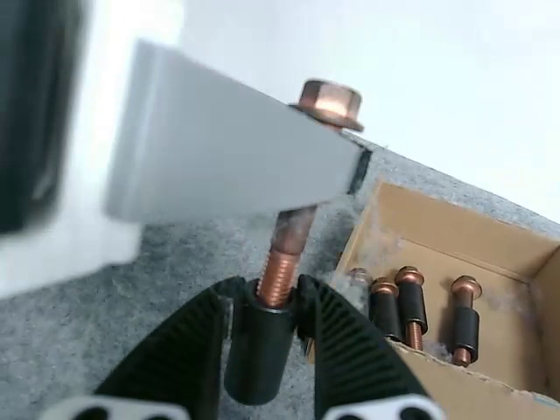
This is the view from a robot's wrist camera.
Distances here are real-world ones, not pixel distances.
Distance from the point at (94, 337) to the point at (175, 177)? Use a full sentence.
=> distance from the point at (175, 177) to the point at (94, 337) is roughly 20.5 cm
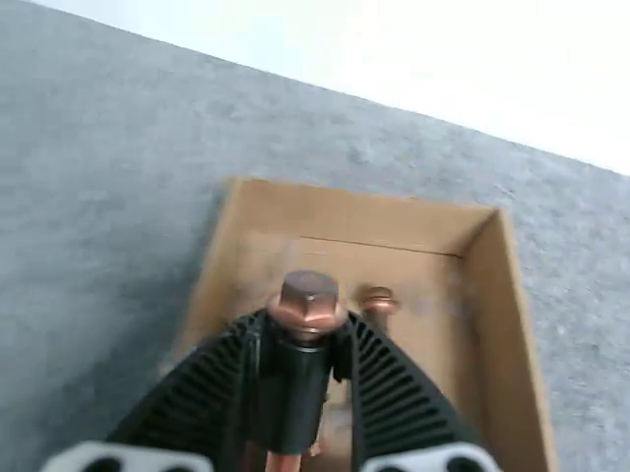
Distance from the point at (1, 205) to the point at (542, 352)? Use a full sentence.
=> distance from the point at (542, 352) to the point at (1, 205) is roughly 35.2 cm
